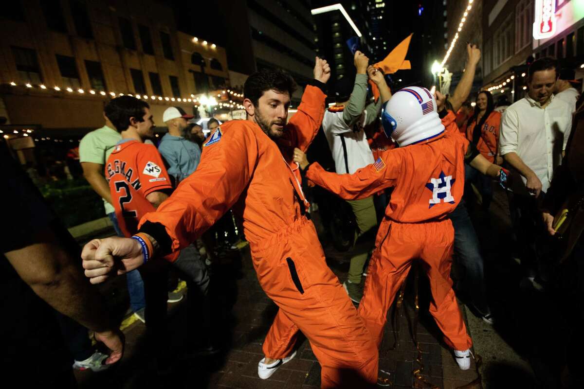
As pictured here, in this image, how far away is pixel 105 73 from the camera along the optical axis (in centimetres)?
2080

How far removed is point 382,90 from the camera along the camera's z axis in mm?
3100

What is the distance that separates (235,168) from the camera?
1.53m

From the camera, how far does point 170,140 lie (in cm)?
448

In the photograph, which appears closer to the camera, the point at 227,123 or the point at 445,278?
the point at 227,123

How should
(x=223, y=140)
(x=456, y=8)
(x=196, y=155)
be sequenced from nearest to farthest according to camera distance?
(x=223, y=140) < (x=196, y=155) < (x=456, y=8)

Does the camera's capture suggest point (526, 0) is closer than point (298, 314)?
No

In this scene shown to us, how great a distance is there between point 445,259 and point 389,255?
1.48 ft

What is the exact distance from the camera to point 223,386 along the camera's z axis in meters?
2.48

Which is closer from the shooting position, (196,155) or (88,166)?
(88,166)

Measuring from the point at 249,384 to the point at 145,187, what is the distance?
195 centimetres

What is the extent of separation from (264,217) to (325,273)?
1.72 feet

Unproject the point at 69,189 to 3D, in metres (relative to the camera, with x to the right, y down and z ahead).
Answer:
(-7.29, -0.15, 9.23)

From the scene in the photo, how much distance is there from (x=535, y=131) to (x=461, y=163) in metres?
1.66

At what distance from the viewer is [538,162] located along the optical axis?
10.4ft

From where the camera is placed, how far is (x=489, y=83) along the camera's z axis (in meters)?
22.6

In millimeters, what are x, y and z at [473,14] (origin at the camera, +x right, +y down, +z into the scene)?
(20493, -20328, 31812)

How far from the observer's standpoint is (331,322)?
1696 mm

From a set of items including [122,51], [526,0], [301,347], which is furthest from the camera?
[122,51]

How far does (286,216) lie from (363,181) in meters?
0.72

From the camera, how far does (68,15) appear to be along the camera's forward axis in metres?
18.8

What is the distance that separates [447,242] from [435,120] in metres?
0.95

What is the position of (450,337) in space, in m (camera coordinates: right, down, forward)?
(1.29, 1.17, 2.29)
